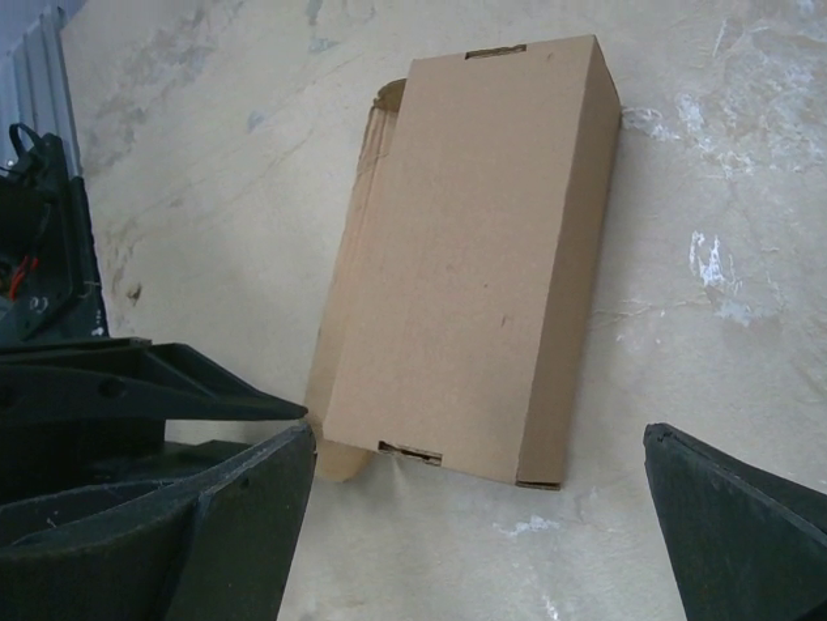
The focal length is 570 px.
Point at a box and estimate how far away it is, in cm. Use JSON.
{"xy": [463, 294], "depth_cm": 22.5}
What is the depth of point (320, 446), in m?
0.268
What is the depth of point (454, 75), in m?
0.257
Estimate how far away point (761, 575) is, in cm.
8.7
